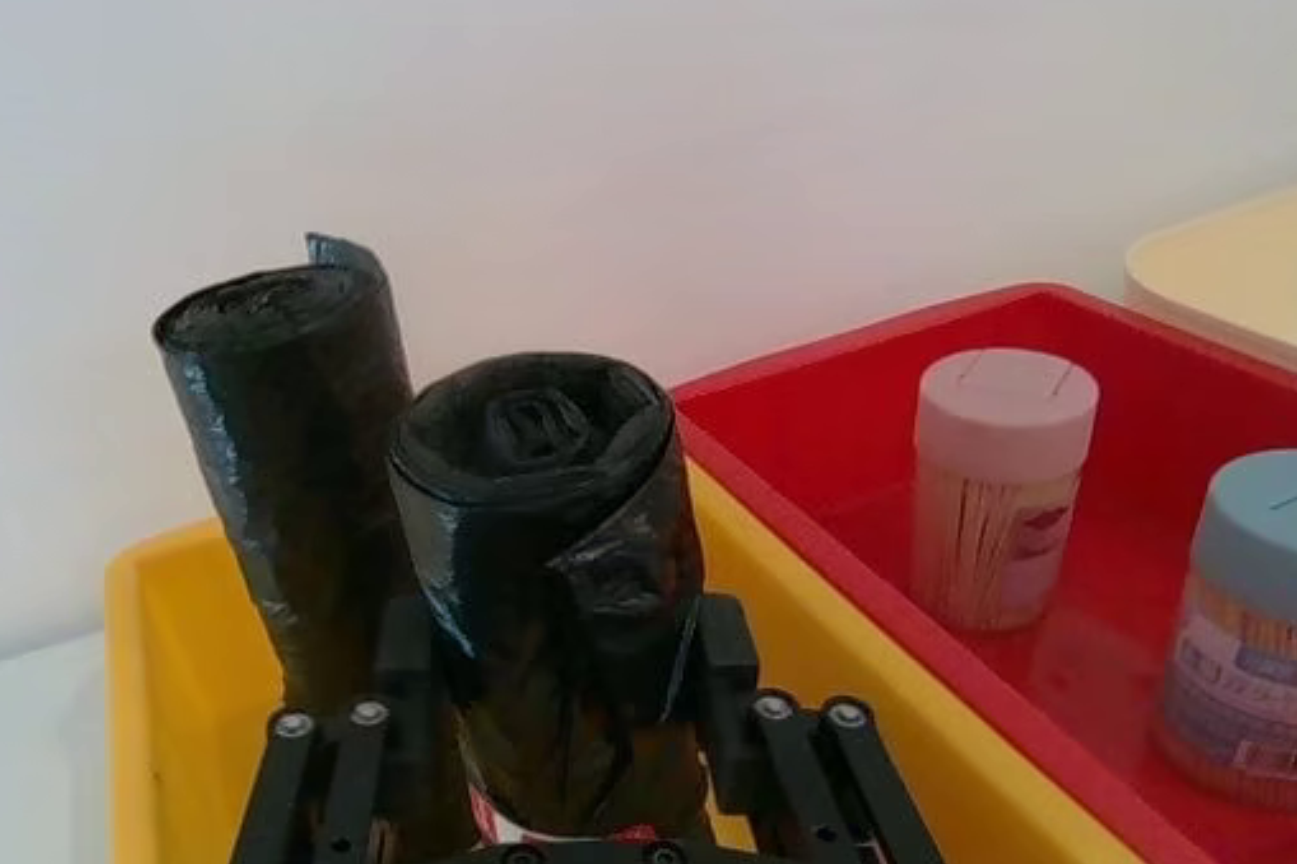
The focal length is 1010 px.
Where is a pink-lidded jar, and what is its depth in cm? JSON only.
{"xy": [1005, 488], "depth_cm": 32.0}
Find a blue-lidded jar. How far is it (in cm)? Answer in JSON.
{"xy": [1270, 630], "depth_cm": 25.2}
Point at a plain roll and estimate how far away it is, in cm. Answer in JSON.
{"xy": [286, 475], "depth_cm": 21.4}
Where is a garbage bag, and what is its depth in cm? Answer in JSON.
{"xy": [551, 561], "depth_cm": 15.6}
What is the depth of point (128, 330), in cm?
36.5
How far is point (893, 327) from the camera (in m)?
0.42
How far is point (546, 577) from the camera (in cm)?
15.7
